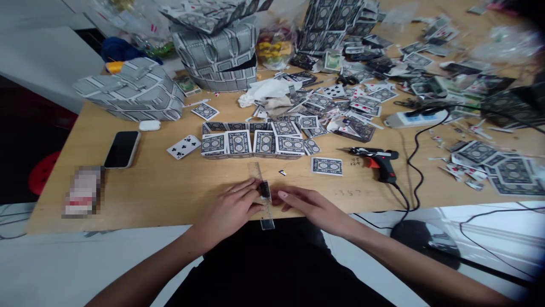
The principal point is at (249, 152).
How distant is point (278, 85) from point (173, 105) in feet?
1.060

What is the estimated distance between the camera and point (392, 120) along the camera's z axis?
15.05 inches

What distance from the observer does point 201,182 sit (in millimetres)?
343

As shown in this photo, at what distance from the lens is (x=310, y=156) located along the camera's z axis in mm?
359

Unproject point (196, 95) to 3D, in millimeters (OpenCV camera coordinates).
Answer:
(-182, -263, 461)

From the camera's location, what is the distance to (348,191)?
0.325 metres

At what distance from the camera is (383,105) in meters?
0.418

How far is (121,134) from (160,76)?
398mm

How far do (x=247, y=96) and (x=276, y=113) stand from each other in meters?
0.111

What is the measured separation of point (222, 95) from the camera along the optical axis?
1.503 feet

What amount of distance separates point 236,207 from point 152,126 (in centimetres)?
40.4

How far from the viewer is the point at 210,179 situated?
346mm

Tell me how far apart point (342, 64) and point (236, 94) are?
41.6 centimetres

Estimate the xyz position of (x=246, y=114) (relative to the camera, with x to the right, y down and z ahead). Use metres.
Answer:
(-0.007, -0.167, 0.440)

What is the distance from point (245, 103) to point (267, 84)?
0.106m

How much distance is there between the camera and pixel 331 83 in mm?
459

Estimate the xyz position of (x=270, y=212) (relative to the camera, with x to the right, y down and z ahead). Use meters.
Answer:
(0.051, 0.188, 0.315)

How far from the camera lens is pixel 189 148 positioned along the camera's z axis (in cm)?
38.2
